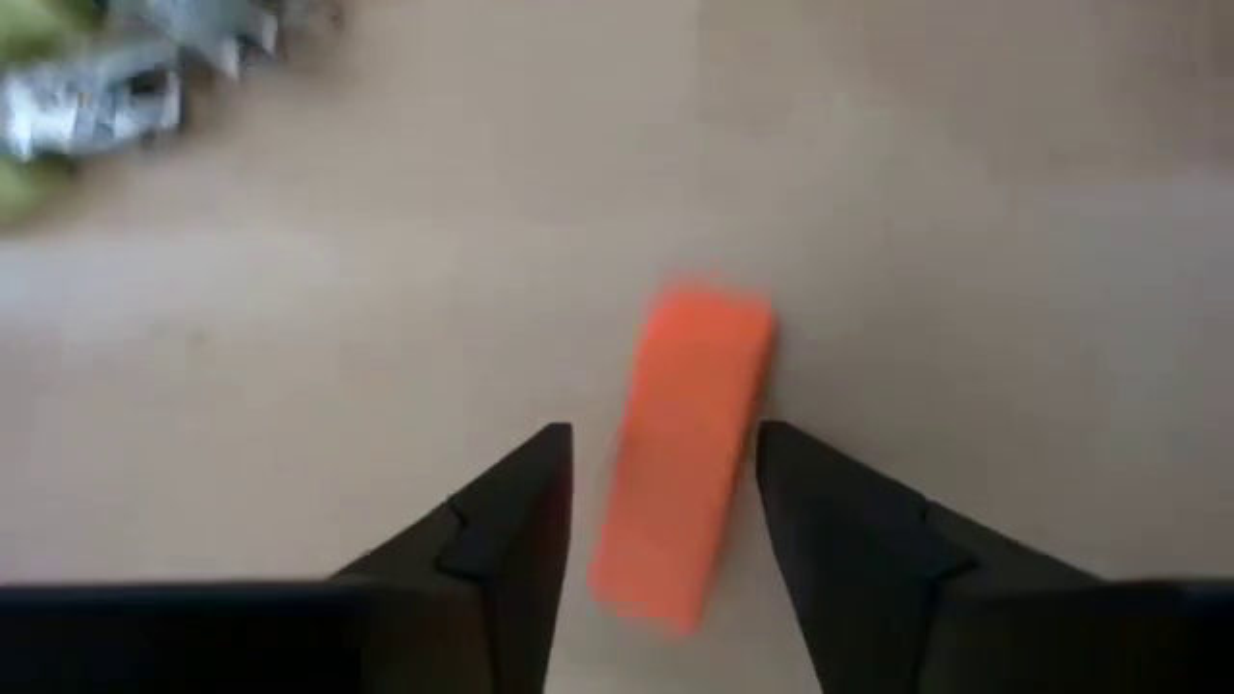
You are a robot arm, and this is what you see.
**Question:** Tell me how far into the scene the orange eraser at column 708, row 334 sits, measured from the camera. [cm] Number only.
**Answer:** 10.9

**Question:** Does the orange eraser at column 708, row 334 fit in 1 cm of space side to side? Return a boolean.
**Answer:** False

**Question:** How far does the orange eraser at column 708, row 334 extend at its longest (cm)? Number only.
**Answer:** 6.1

